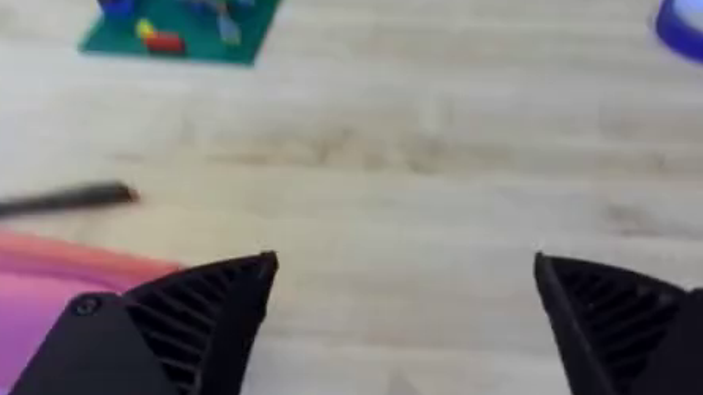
**The black pen at (38, 204) and the spot at (101, 94): how much farther off is the second one? Give it in cm.**
about 7.8 centimeters

**How far away from the viewer does the spot at (381, 174) sit? Give it in cm.**
about 43.0 centimeters

**Let me know how far beyond the spot at (362, 185) the spot at (471, 45) sits along the viewing direction. Give it in cm.**
about 9.4 centimeters

**How far does the spot at (43, 109) lie from the point of view of this shot? Give it in cm.**
about 49.8 centimeters

